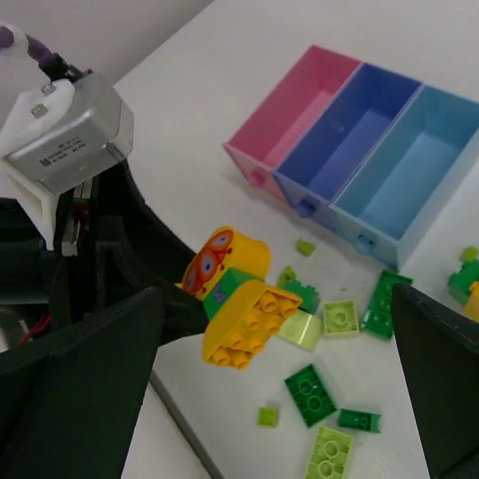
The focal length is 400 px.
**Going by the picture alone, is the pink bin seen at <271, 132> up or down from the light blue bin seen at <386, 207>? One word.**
up

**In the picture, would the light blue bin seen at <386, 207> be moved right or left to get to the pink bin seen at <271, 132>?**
left

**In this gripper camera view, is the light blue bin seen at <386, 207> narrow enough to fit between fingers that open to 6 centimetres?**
nope

